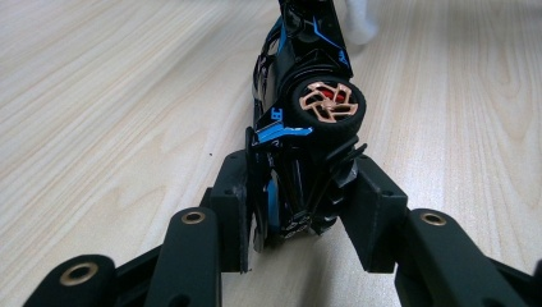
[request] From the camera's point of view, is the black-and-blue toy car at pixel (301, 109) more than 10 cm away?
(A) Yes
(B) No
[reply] B
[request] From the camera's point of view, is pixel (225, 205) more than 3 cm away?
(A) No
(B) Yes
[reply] B
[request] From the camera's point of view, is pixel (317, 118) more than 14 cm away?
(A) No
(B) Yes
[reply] A
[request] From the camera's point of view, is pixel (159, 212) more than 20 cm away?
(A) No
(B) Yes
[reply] A
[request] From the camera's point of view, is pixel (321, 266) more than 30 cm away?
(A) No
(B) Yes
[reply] A
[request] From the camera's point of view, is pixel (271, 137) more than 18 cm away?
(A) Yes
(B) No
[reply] B
